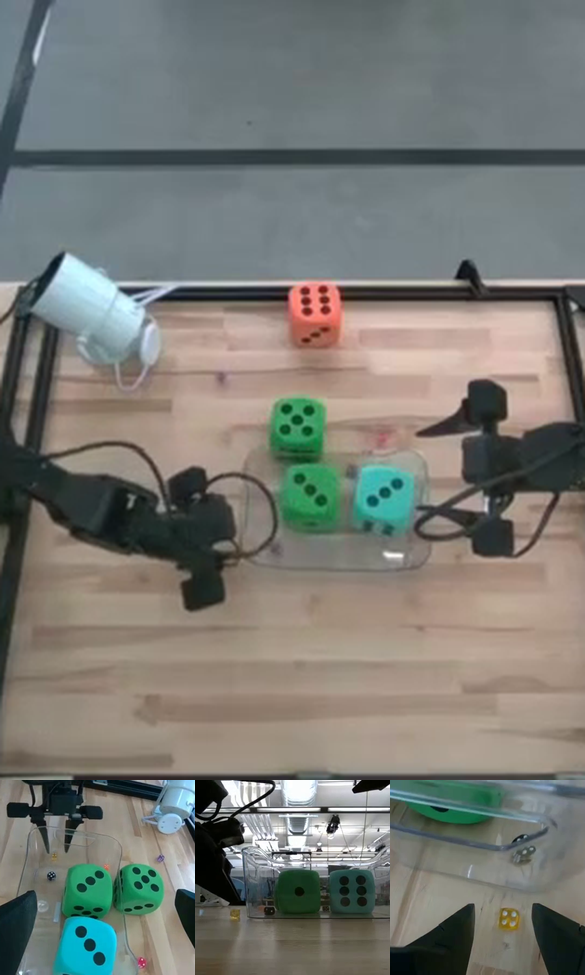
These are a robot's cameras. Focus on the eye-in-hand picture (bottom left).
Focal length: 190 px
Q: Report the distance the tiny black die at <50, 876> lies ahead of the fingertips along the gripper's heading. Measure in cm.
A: 26.5
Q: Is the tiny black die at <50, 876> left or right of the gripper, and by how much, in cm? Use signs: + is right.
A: -9.7
